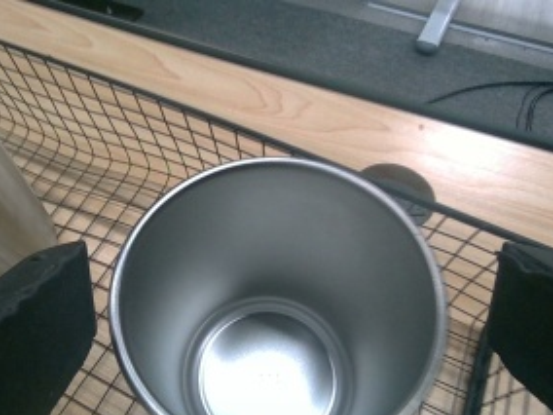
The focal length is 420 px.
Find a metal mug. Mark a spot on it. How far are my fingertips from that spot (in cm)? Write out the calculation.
Where the fingertips would meet: at (285, 258), depth ≈ 11.2 cm
Metal mug: at (277, 297), depth ≈ 14.7 cm
Forward = object depth - fingertip depth = 14.7 - 11.2 = 3.5 cm
Right of the fingertips ≈ 0.0 cm
Down from the fingertips ≈ 1.6 cm
Total distance = √(forward² + right² + down²) = √(3.5² + 0.0² + 1.6²) = 3.8 cm
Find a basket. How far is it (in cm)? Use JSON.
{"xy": [106, 143], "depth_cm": 27.7}
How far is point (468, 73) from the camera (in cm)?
131.1
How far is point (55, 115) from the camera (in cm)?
29.3
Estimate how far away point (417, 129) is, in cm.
28.4
